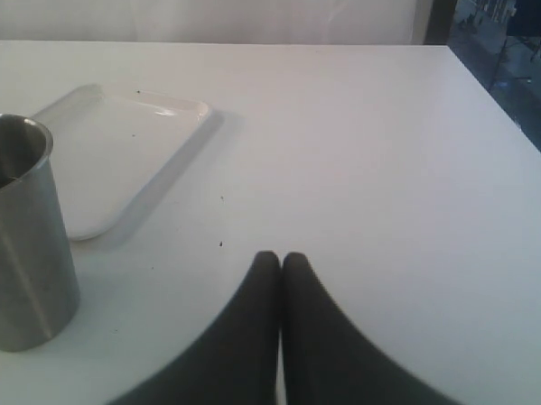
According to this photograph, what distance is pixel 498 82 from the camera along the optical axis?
2376mm

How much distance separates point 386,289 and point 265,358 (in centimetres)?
27.1

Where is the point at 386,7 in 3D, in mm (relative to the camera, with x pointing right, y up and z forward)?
(185, 312, 700)

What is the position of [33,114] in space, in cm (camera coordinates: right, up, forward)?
(-27.5, 10.3, 52.0)

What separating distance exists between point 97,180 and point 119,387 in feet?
0.703

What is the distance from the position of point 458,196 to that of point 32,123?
0.347 meters

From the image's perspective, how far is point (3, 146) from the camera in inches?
10.41

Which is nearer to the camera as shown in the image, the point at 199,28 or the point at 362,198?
the point at 362,198

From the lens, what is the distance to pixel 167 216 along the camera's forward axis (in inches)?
15.23

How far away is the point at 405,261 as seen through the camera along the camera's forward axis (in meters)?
0.348

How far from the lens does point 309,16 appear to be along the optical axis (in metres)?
0.710

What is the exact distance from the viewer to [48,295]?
271mm

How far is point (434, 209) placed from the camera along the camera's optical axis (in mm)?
396

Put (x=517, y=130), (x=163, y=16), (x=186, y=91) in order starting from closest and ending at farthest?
1. (x=517, y=130)
2. (x=186, y=91)
3. (x=163, y=16)

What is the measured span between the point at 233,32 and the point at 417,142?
396 millimetres

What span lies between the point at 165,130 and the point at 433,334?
13.50 inches

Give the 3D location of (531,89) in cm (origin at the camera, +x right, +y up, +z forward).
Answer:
(136.6, 59.2, 231.0)

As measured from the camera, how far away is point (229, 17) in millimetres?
713

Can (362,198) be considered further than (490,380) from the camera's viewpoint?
Yes

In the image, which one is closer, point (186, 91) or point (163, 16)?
point (186, 91)

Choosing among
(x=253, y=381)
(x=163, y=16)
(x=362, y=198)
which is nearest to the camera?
(x=253, y=381)

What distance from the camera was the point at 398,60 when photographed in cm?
66.7

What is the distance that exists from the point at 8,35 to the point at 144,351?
68.4 cm
